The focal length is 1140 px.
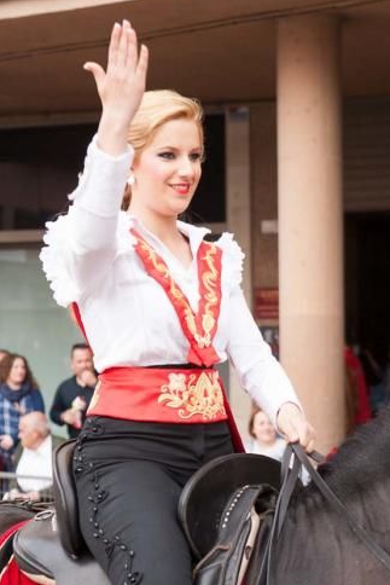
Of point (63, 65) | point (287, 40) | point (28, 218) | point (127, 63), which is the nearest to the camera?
point (127, 63)

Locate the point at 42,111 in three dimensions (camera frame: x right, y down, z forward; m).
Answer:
(-1.93, -2.29, 14.61)

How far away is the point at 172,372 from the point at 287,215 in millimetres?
6632

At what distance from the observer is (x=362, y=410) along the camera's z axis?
33.5 feet

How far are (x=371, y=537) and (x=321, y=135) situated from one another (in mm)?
7127

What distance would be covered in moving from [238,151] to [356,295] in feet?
8.36

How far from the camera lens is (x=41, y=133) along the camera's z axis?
1482 cm

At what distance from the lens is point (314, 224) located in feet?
31.9

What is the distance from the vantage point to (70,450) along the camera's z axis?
3441 mm

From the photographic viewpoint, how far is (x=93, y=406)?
334 centimetres

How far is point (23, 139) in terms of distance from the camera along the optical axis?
1491 cm

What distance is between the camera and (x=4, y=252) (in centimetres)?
1522

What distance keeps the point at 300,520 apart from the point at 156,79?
31.7ft

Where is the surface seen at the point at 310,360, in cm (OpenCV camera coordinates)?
(99, 58, 972)

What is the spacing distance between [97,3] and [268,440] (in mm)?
3975

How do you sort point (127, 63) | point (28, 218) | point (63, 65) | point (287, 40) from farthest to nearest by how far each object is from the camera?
point (28, 218), point (63, 65), point (287, 40), point (127, 63)

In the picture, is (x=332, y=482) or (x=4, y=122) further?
(x=4, y=122)

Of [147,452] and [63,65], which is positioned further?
[63,65]

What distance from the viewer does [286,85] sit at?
9.99 m

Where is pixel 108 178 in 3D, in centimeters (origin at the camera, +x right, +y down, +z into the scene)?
(-22, -29, 290)

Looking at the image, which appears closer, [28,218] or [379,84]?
[379,84]

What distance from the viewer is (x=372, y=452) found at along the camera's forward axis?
3131mm

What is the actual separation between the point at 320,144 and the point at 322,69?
0.65 meters
